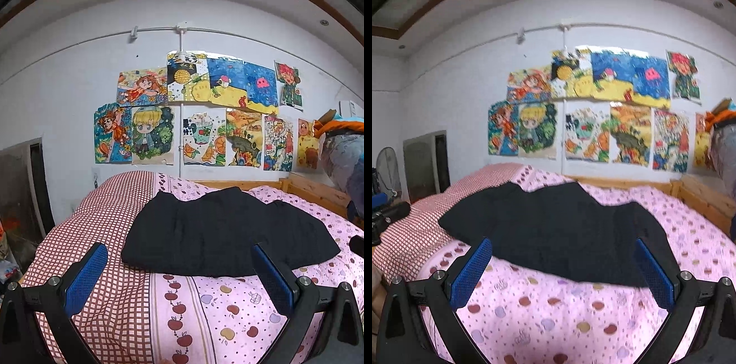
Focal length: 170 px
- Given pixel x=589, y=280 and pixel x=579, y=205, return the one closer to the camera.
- pixel x=589, y=280
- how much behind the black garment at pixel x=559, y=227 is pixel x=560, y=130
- approximately 27.7 in
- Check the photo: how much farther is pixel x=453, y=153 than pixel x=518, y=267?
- approximately 37.8 in
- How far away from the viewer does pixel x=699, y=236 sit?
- approximately 13.1 in
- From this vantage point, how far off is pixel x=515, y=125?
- approximately 41.5 in
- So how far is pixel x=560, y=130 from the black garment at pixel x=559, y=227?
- approximately 31.5 in
